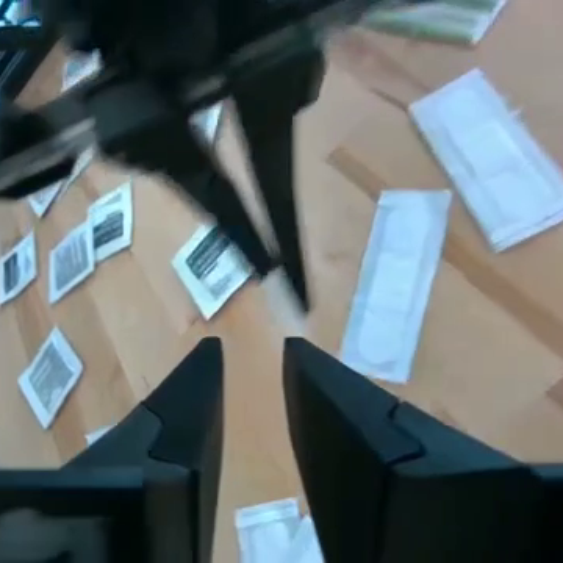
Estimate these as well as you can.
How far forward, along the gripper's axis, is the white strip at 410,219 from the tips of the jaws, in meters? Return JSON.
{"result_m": 0.136}
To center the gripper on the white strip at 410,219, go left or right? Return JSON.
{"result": "right"}
